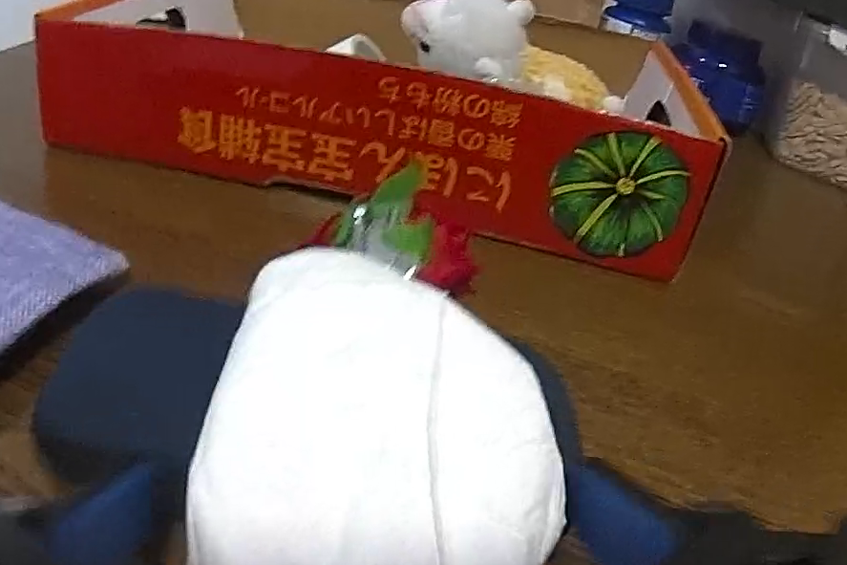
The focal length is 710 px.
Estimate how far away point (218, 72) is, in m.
0.297
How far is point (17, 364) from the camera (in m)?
0.204
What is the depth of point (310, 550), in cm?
11.1
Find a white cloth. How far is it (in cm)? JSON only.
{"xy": [377, 490], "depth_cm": 11.7}
